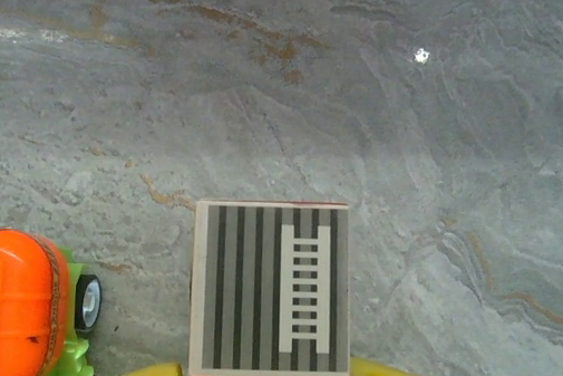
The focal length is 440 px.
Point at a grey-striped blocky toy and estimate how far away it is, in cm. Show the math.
Pixel: (270, 288)
Edges: (190, 323), (348, 323)
Size in pixels = 348 - 190 = 158 px
Real size ≈ 2.5 cm
Depth = focal length * real size / size in pixels = 440 * 2.5 / 158 = 7.0 cm
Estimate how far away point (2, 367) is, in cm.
7.1
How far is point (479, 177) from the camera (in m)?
0.110
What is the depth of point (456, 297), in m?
0.106
